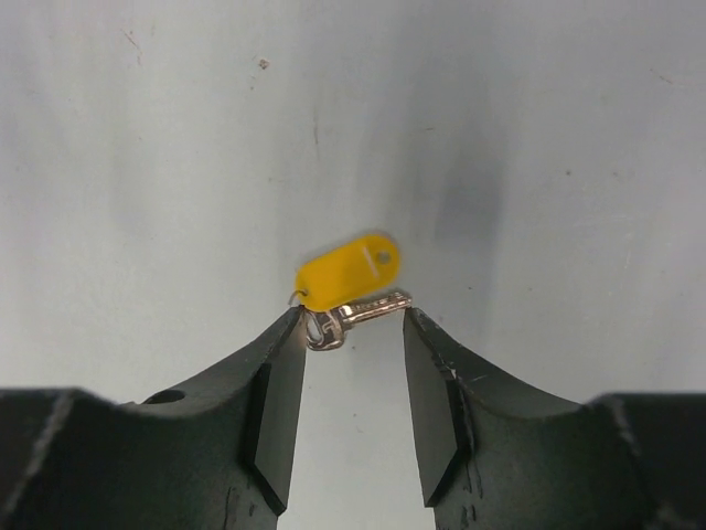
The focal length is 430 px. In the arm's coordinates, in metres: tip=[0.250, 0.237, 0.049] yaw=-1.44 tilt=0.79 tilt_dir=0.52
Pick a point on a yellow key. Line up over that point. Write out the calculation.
Yellow key: at (364, 265)
Where the gripper would land: (384, 294)
Offset right in the image ~ -0.007 m
Offset up in the image ~ 0.012 m
Image right, in the arm's axes = (cos(yaw), sin(yaw)) = (cos(-1.44), sin(-1.44)) = (0.130, -0.991)
Image up, in the arm's axes = (-sin(yaw), cos(yaw)) = (0.991, 0.130)
Move = offset right * image right + offset up * image up = -0.007 * (0.130, -0.991) + 0.012 * (0.991, 0.130) = (0.011, 0.008) m
Target = tip + move = (0.250, 0.237) + (0.011, 0.008) = (0.261, 0.245) m
Length of the move = sqrt(0.011**2 + 0.008**2) = 0.014 m
Lined up to begin with (within 0.02 m)? 0.014 < 0.02, so yes
